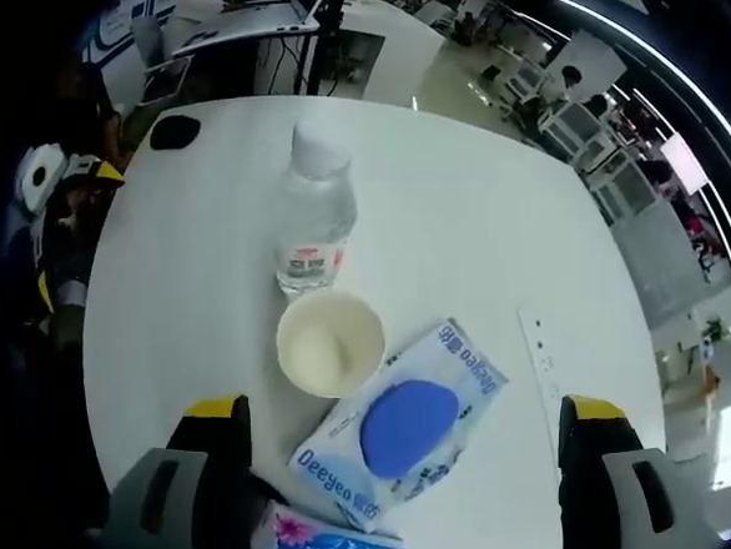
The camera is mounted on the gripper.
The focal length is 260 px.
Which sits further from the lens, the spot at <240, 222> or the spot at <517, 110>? The spot at <517, 110>
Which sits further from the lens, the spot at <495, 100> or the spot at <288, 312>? The spot at <495, 100>
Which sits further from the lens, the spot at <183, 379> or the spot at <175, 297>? The spot at <175, 297>
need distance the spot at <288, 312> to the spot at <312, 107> About 15.9 in
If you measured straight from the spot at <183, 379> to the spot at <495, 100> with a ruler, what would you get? About 165.7 in
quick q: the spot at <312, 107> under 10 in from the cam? No
